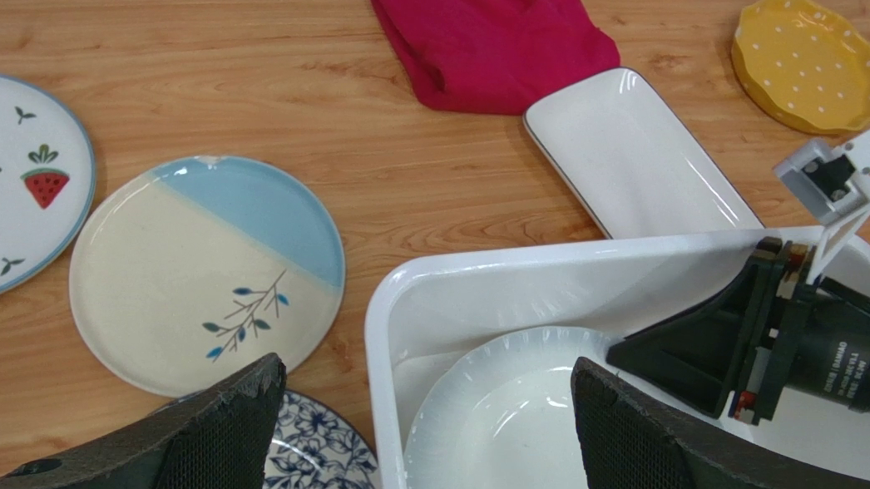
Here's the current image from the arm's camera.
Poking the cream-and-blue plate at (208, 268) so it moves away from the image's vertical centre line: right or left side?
right
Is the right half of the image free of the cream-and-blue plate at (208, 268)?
yes
